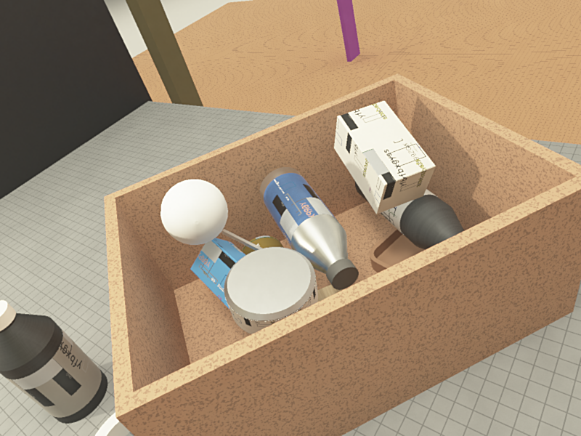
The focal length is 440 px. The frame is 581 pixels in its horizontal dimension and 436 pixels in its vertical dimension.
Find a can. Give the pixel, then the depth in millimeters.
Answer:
[269,287], 395 millimeters

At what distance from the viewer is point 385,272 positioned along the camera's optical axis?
0.328 metres

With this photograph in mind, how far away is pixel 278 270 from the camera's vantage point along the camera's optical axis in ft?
1.340

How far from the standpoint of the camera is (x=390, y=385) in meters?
0.397

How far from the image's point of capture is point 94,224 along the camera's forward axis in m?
0.812

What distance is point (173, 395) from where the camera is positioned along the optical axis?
0.301 meters

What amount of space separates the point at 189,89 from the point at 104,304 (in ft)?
4.961

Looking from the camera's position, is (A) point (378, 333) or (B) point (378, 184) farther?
(B) point (378, 184)

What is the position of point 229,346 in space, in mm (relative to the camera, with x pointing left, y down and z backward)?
(43, 91, -312)

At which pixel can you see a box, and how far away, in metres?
[382, 156], 0.474 metres

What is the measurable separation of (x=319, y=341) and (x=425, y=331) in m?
0.102

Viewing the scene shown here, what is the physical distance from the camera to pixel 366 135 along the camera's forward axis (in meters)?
0.490

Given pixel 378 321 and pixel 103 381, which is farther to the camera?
pixel 103 381

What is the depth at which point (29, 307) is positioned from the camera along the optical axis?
676 millimetres

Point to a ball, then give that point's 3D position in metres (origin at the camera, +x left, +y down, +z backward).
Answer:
(194, 211), at (0.097, -0.006, -0.445)

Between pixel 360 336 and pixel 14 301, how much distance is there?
603 mm

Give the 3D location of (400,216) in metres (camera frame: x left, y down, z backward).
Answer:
(-0.129, -0.001, -0.520)

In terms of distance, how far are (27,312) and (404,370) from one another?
570 millimetres

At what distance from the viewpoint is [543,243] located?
0.364m

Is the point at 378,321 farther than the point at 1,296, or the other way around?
the point at 1,296
